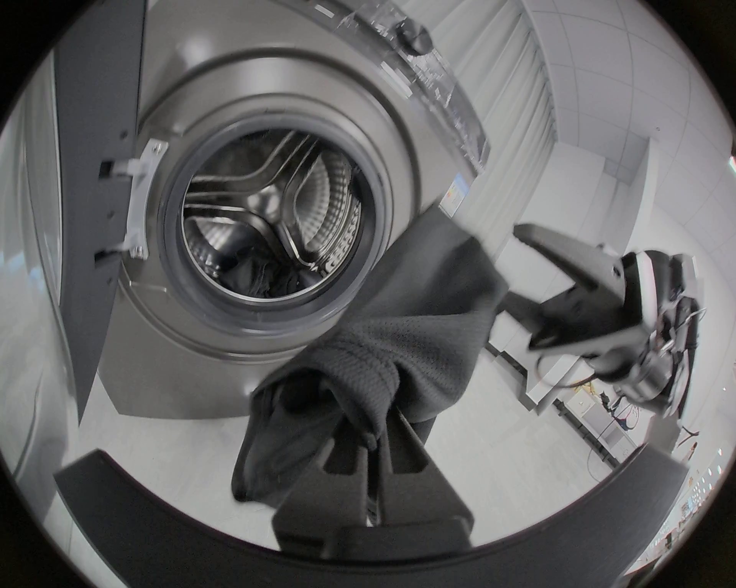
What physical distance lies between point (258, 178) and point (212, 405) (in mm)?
520

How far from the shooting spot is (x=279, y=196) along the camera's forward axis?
43.7cm

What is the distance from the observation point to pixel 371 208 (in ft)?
0.983

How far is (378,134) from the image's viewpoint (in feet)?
0.742

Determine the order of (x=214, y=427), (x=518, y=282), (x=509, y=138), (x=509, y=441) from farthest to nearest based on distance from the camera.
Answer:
(x=518, y=282)
(x=509, y=138)
(x=509, y=441)
(x=214, y=427)

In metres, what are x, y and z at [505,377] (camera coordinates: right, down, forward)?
(1.343, 0.824, 1.612)

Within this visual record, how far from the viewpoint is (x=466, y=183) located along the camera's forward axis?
0.352 meters

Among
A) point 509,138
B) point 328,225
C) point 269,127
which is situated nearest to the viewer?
point 269,127

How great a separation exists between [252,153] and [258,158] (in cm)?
1.9

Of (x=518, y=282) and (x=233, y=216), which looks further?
(x=518, y=282)

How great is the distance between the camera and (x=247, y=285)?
0.387 m

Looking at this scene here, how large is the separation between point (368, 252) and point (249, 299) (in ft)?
0.765

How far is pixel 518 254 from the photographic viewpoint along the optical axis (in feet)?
6.470

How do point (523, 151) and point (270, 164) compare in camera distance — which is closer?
point (270, 164)

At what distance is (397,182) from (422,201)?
64 millimetres

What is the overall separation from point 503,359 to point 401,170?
2.667 metres

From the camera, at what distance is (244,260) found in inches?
15.97

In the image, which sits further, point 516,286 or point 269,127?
point 516,286

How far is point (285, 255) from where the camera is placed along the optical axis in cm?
54.4

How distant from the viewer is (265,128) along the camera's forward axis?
6.17 inches

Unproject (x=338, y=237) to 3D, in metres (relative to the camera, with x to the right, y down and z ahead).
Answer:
(-0.090, -0.171, 0.593)

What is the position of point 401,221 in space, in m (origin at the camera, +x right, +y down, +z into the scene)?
(0.059, -0.126, 0.337)

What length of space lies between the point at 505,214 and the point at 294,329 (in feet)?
7.131
